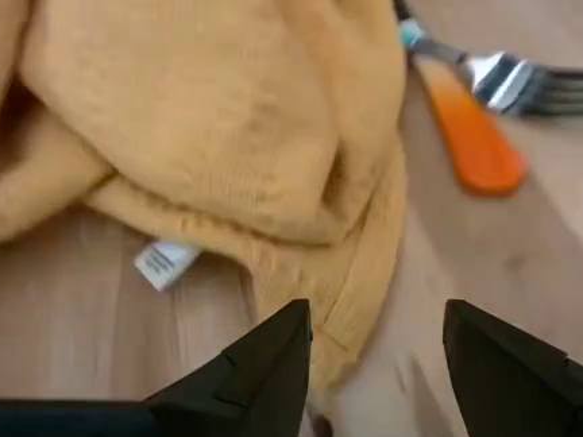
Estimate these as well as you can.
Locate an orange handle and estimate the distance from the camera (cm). <473, 135>, 15.9 cm
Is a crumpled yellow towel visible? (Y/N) Y
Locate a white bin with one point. I can't see the white bin here.
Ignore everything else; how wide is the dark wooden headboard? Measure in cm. No dark wooden headboard in view, so I can't say.
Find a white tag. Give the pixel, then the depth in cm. <166, 263>, 14.6 cm
